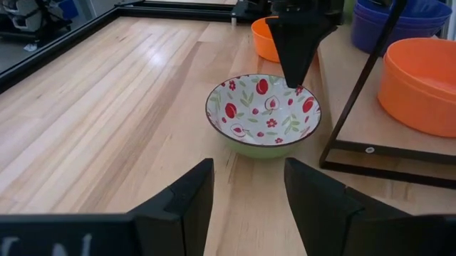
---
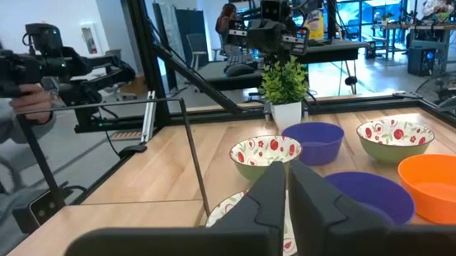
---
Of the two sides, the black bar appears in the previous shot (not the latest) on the right.
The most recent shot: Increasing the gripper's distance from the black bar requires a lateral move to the right.
